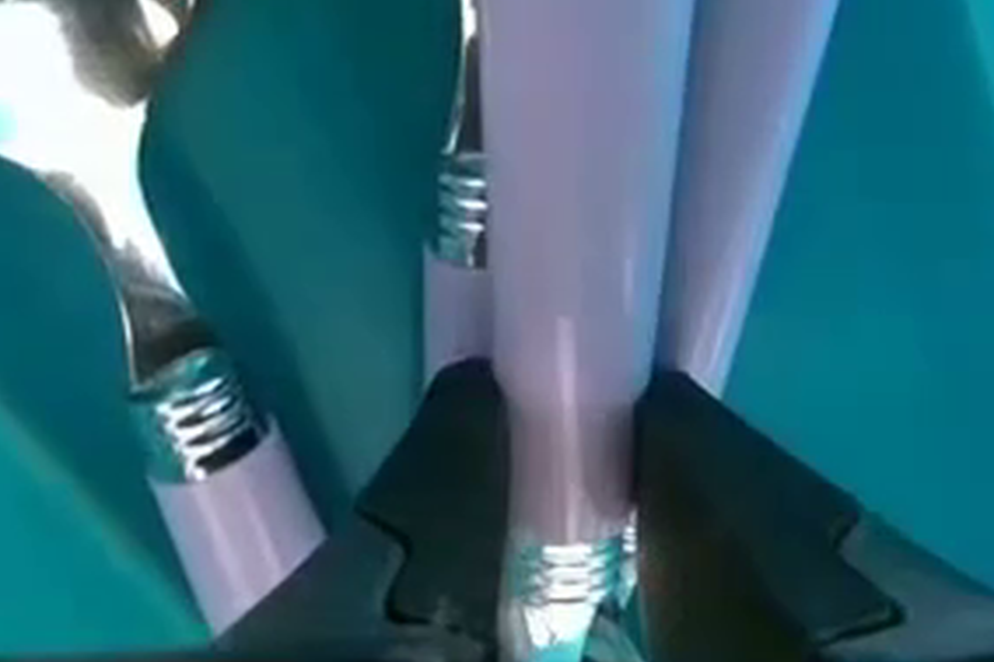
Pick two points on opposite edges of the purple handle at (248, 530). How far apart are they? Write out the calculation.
True span ≈ 1.5 cm
Endpoints: (179, 560), (308, 505)
Apparent span = √((308 - 179)² + (560 - 505)²) = 140 px
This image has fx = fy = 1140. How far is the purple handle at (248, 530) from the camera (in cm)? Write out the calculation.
Distance from the camera = focal length · true span / apparent span = 1140 · 1.5 / 140 = 12.2 cm
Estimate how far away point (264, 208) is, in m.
0.109
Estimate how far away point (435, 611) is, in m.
0.061
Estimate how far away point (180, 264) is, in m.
0.110
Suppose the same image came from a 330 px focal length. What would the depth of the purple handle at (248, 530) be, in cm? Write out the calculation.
Distance from the camera = focal length · true span / apparent span = 330 · 1.5 / 140 = 3.5 cm
